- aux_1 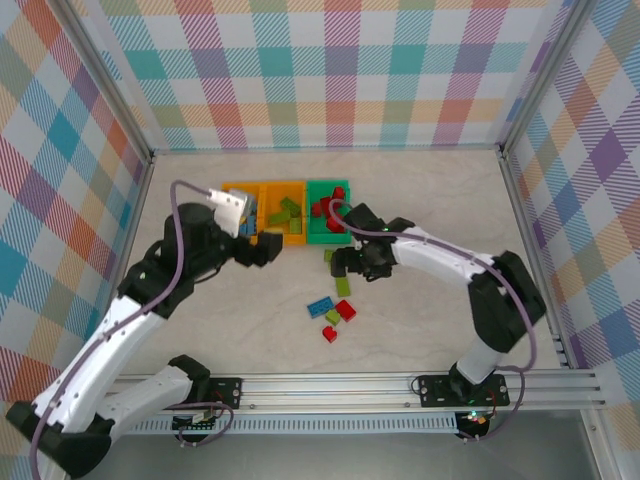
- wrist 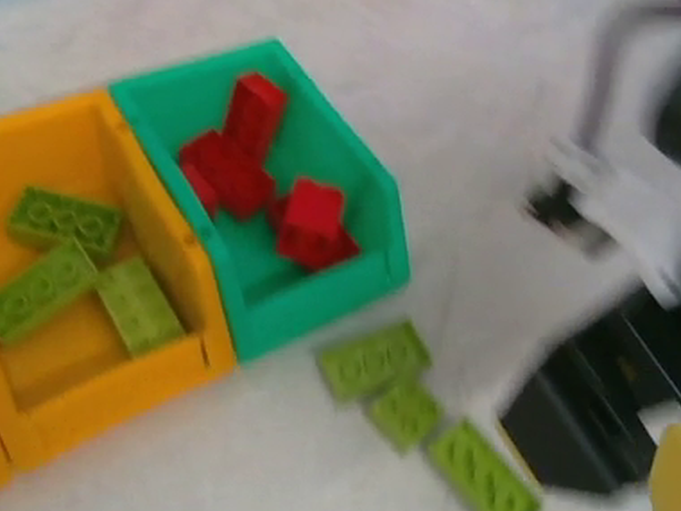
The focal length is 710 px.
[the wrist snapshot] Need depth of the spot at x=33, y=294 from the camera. roughly 15.4 in
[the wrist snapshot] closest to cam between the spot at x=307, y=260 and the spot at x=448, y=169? the spot at x=307, y=260
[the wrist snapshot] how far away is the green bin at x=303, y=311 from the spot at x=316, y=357 roughly 1.8 in
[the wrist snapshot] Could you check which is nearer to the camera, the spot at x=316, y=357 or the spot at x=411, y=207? the spot at x=316, y=357
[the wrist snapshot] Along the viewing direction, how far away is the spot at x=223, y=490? roughly 15.0 in
